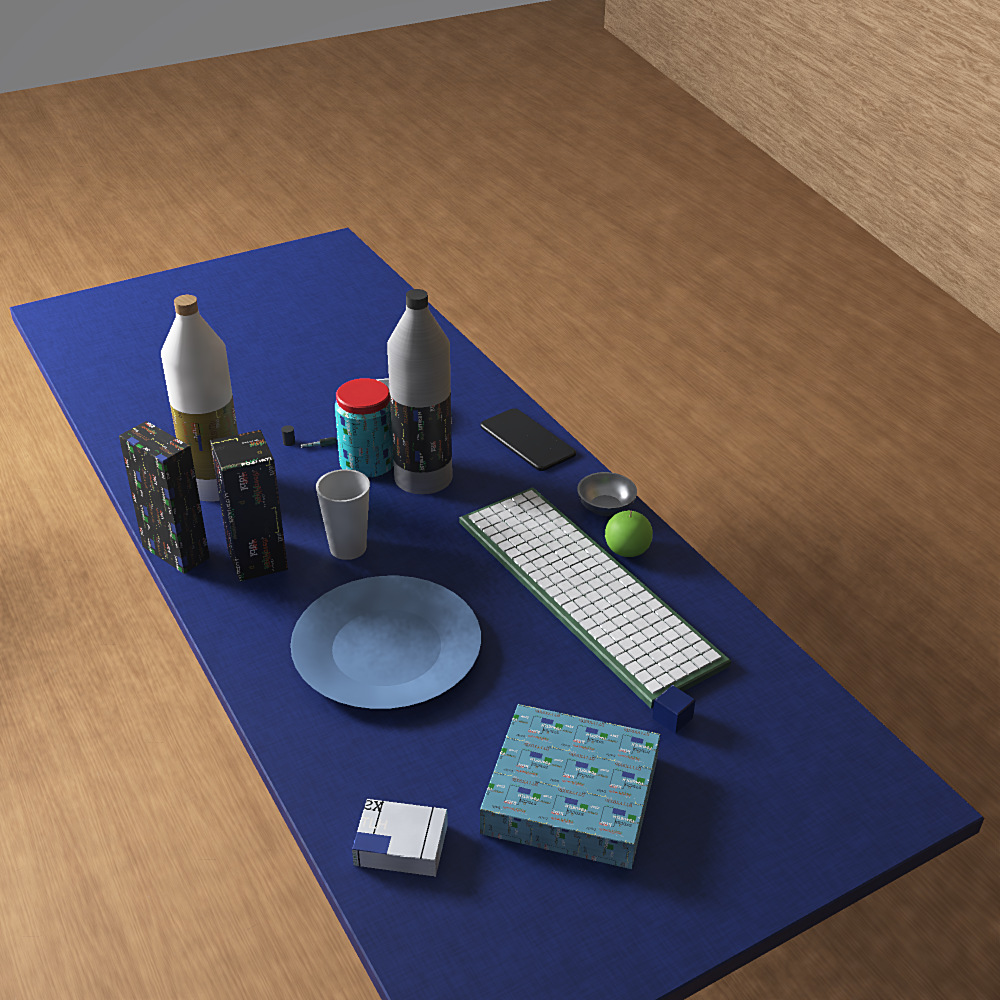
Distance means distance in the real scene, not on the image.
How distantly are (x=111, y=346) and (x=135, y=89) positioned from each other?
3.680 m

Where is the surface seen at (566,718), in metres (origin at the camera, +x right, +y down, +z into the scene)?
(0.078, 0.255, 1.481)

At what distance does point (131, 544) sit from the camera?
3053mm

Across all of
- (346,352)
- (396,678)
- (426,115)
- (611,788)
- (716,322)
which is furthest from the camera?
(426,115)

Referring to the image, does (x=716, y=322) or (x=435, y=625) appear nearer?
(x=435, y=625)

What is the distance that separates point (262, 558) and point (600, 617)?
0.464 meters

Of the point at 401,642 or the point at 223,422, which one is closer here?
the point at 401,642

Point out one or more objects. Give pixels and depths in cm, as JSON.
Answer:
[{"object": "keyboard", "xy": [595, 596], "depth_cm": 168.8}]

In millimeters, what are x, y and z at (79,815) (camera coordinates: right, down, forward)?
(-801, 601, 2417)

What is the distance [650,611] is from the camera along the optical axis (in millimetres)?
1666

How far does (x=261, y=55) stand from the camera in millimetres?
5812

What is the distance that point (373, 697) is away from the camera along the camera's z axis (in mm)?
1546

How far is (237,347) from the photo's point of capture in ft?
7.274

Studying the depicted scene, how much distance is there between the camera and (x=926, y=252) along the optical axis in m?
4.137

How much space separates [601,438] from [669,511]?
35.0 cm

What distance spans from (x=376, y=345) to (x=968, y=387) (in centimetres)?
210.2

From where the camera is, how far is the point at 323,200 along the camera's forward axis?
4.590 metres

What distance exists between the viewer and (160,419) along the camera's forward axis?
2.039 meters
